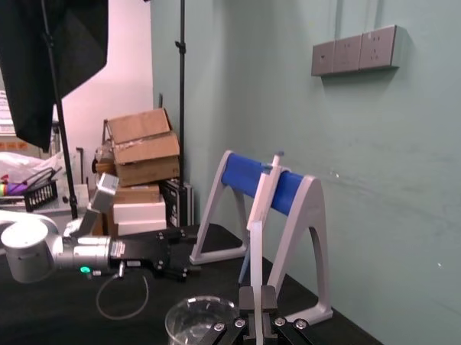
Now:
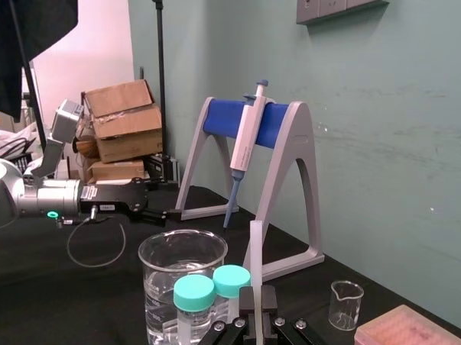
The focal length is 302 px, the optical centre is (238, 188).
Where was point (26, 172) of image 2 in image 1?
[65, 233]
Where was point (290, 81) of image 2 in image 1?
[303, 126]
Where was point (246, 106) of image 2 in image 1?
[263, 174]
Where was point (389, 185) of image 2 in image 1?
[397, 236]
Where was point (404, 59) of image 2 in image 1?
[412, 120]
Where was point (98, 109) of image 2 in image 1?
[118, 136]
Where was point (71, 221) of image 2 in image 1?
[100, 273]
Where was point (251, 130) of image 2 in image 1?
[268, 196]
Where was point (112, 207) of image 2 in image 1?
[138, 263]
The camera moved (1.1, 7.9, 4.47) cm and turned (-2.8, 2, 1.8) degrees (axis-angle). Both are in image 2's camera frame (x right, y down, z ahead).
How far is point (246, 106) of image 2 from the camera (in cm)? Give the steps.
Same point in image 1: (263, 174)
Lens distortion: small
Corrected for the turn = (263, 174) rotated by (2.8, -2, -1.8) degrees = (252, 159)
Shift in y = 159 - 106 = 53 px
Pixels from centre = 159 - 188 = -29 px
Depth = (focal length * move down - pixels from centre * move ahead) / shift = (302 * 7.9 - (-29) * 4.47) / 53 = (2385.8 - (-129.63)) / 53 = 2515.43 / 53 = 47.5 cm
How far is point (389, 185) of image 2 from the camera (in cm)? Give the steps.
Same point in image 1: (397, 236)
Lens distortion: small
Corrected for the turn = (397, 236) rotated by (2.8, -2, -1.8) degrees = (384, 216)
Shift in y = 216 - 185 = 31 px
Pixels from centre = 216 - 188 = 28 px
Depth = (focal length * move down - pixels from centre * move ahead) / shift = (302 * 7.9 - 28 * 4.47) / 31 = (2385.8 - 125.16) / 31 = 2260.64 / 31 = 72.9 cm
